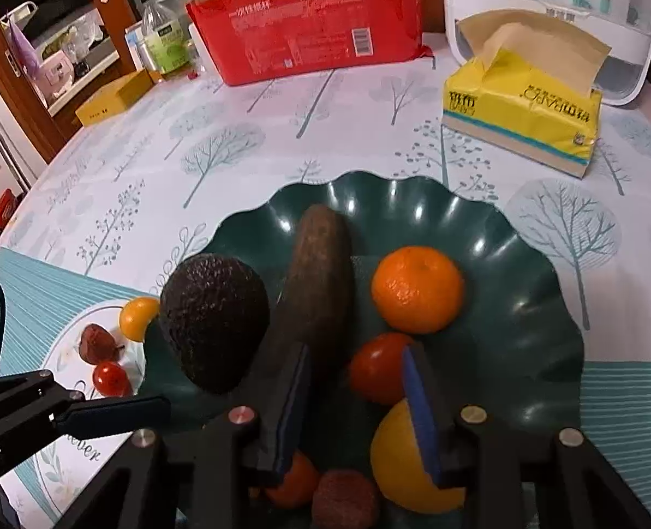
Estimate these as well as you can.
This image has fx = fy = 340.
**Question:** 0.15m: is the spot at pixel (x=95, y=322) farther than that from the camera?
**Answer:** Yes.

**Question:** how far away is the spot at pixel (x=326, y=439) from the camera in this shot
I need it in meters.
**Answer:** 0.149

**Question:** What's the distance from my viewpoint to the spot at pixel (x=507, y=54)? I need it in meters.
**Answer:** 0.196

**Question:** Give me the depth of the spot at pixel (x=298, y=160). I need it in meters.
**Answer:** 0.284

